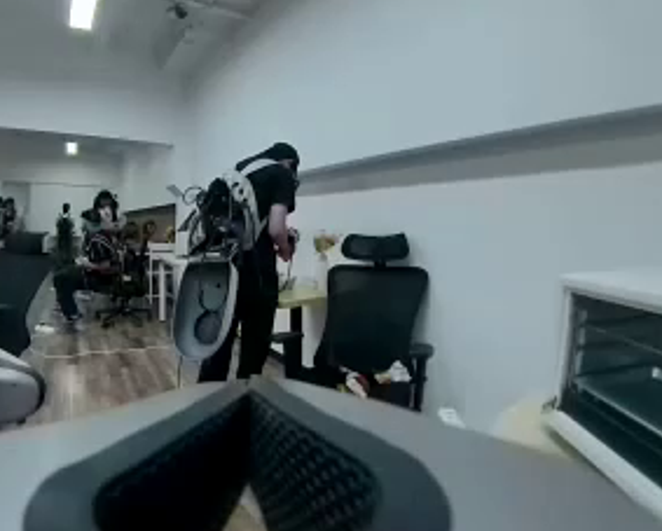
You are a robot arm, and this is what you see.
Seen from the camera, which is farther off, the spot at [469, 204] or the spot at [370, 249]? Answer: The spot at [370, 249] lies farther out.
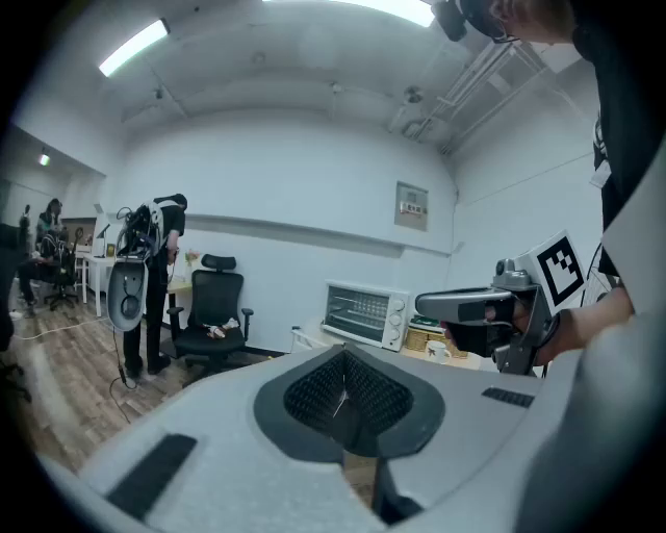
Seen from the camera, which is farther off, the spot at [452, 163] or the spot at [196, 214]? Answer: The spot at [452, 163] lies farther out.
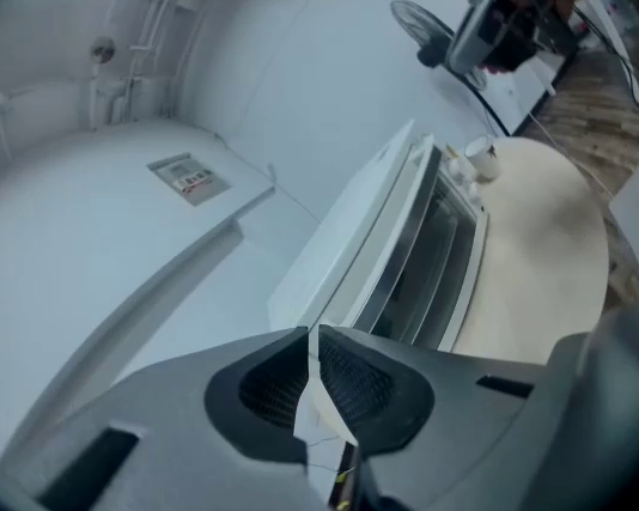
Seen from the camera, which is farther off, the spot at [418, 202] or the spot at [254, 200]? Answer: The spot at [254, 200] lies farther out.
